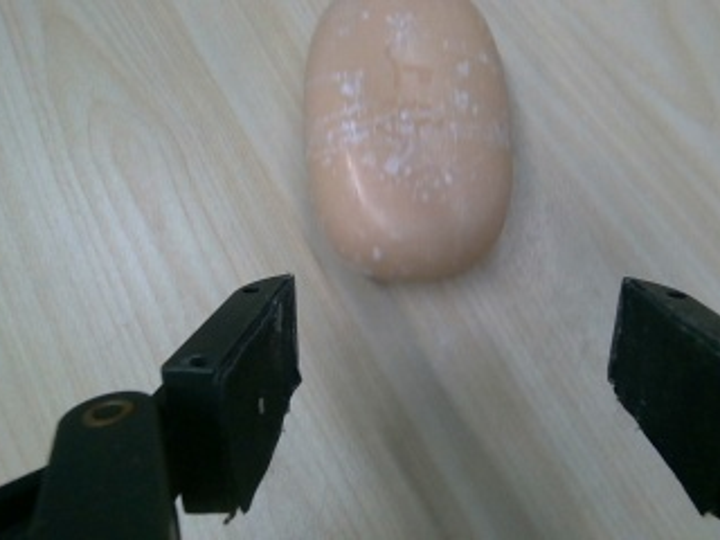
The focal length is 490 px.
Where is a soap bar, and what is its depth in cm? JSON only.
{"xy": [406, 86], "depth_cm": 13.0}
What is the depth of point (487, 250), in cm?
13.2
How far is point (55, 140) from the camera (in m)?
0.153
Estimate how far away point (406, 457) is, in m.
0.135
